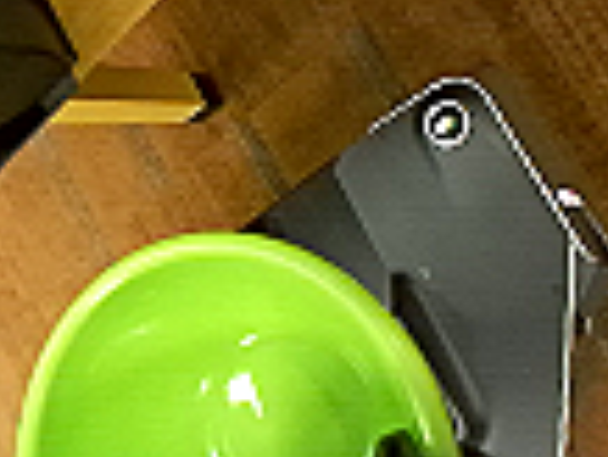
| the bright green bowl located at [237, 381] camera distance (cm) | 16.9 |
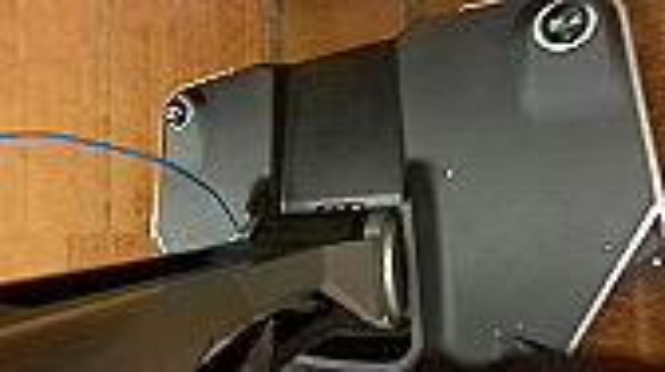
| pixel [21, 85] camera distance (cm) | 130.0 |
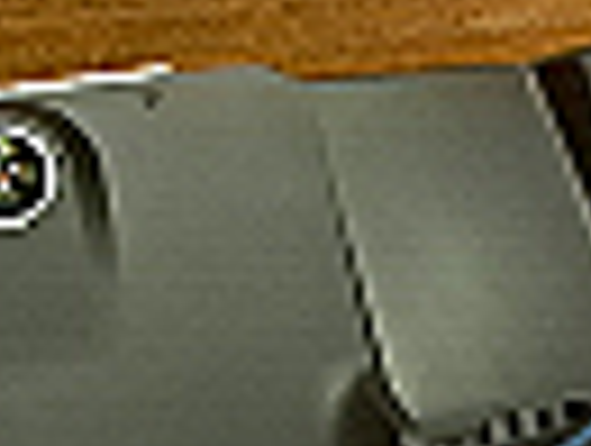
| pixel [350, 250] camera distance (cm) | 46.2 |
